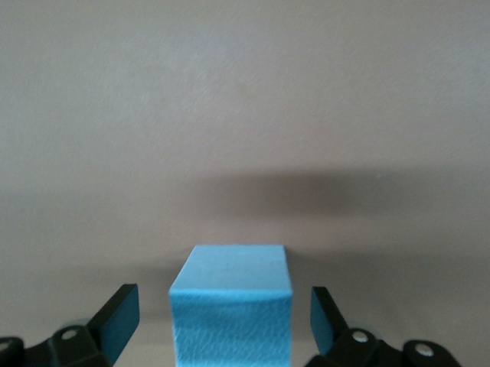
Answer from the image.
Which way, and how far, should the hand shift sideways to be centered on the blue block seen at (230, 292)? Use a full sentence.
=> The left/right gap between the gripper fingers and the blue block seen at (230, 292) measures 0.3 cm to the right.
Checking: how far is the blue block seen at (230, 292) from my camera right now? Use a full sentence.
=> The blue block seen at (230, 292) lies at roughly 13.7 cm from the camera.
